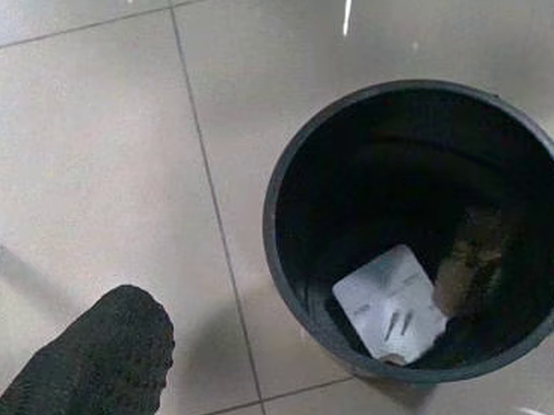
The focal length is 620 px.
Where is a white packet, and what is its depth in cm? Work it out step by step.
Location: (393, 302)
Endpoints: (366, 262), (423, 355)
Size in the image = √((423 − 366)² + (355 − 262)²) = 109 px
True size ≈ 12.0 cm
Distance from the camera = focal length × true size / size in the image = 620 × 12.0 / 109 = 68.3 cm
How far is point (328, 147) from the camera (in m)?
0.536
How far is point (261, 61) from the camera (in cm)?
80.3
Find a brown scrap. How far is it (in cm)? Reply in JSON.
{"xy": [474, 252], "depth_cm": 59.7}
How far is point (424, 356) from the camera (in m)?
0.664
